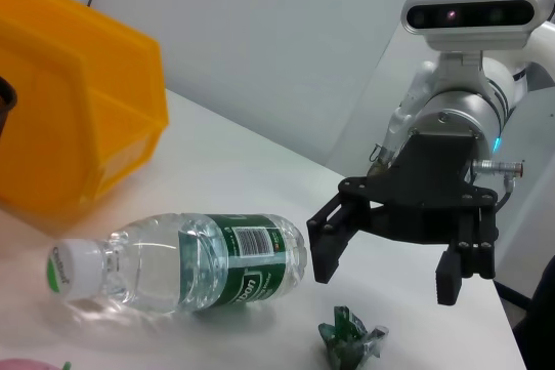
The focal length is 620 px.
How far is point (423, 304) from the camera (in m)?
0.576
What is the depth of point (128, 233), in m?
0.362
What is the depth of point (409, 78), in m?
2.701
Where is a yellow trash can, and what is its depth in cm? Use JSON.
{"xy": [88, 118], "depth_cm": 39.1}
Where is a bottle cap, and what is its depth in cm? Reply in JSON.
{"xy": [77, 261], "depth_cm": 32.9}
